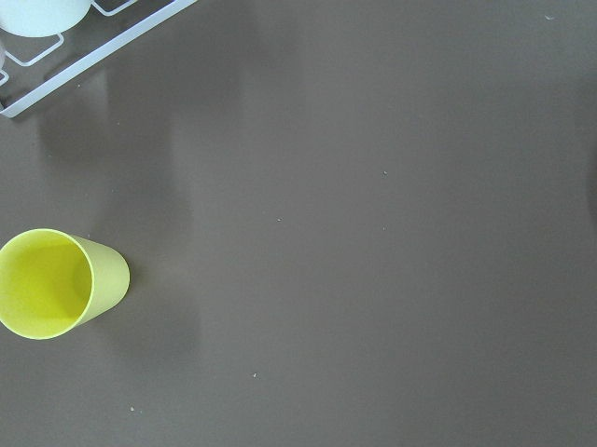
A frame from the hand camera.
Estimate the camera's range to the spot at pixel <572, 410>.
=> Around 35.5 cm
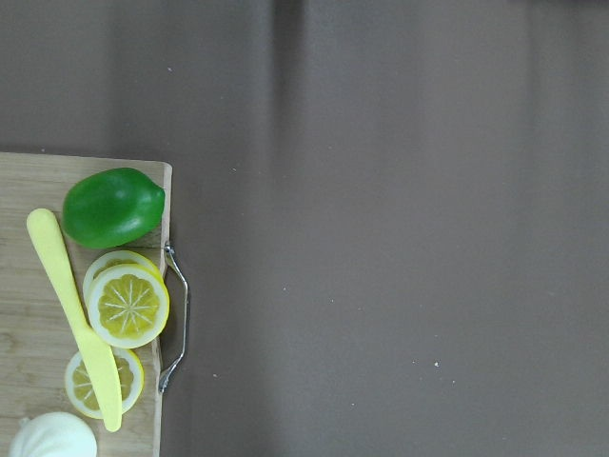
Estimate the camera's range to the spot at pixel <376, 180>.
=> Around 34.5 cm
